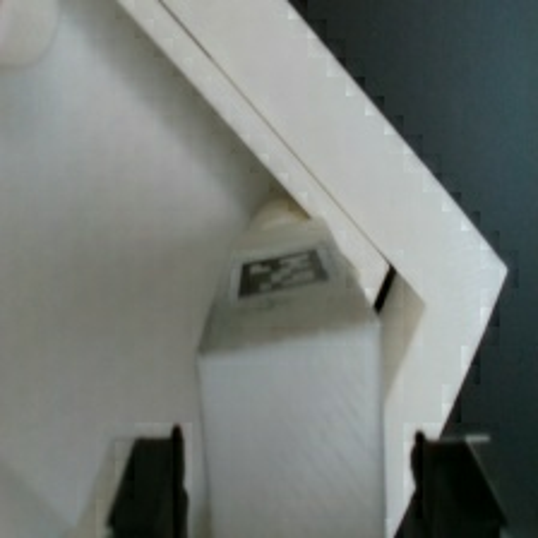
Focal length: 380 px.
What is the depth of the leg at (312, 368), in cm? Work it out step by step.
True size ≈ 3.2 cm
Endpoints: (200, 371), (380, 367)
Size in the image = sqrt((380 - 200)^2 + (371 - 367)^2) = 180 px
Depth = focal length * true size / size in the image = 380 * 3.2 / 180 = 6.8 cm
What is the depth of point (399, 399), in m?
0.13
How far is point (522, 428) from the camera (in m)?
0.16
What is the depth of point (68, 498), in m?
0.16
